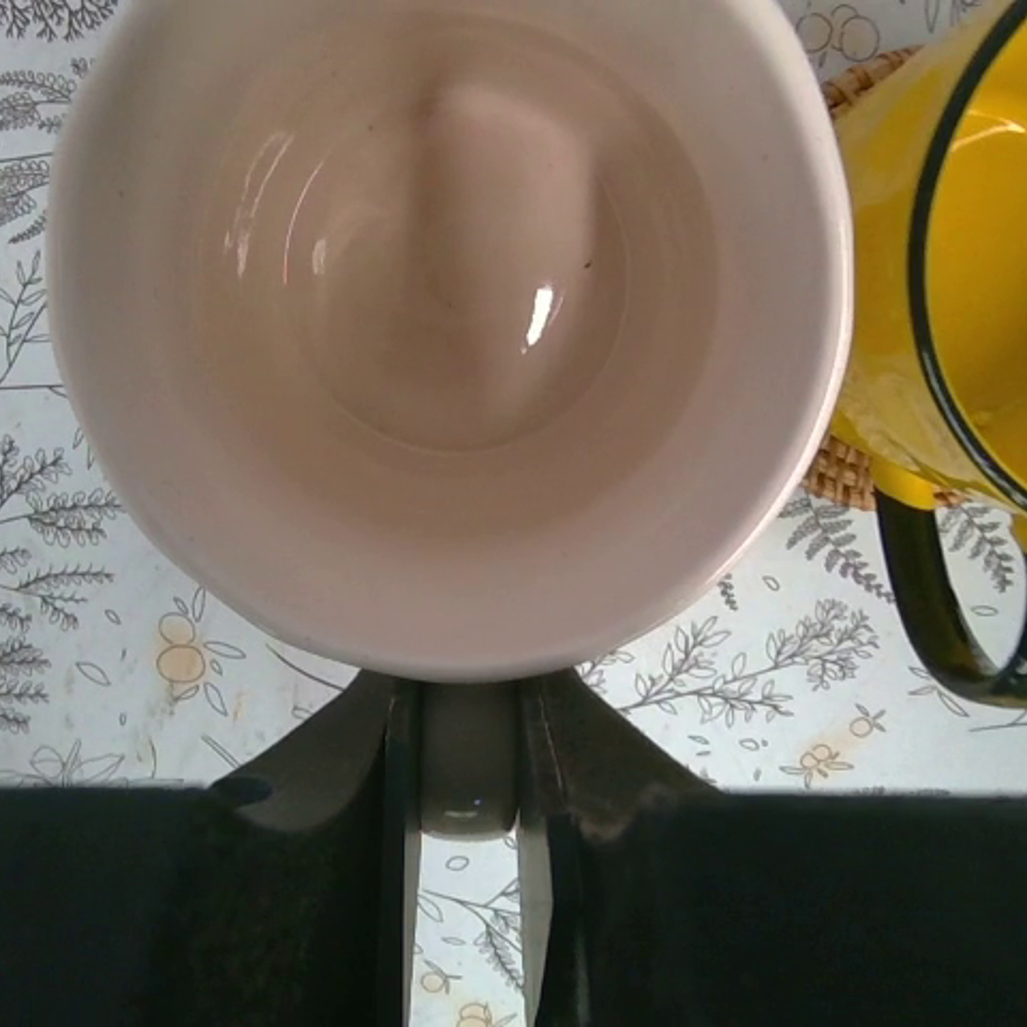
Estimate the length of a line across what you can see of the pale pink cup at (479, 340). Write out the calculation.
True size ≈ 8.5 cm
Edges: (52, 340), (850, 340)
Size in the image = 850 - 52 = 798 px
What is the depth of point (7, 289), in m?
0.199
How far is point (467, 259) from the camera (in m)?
0.122
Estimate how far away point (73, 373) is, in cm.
8.8
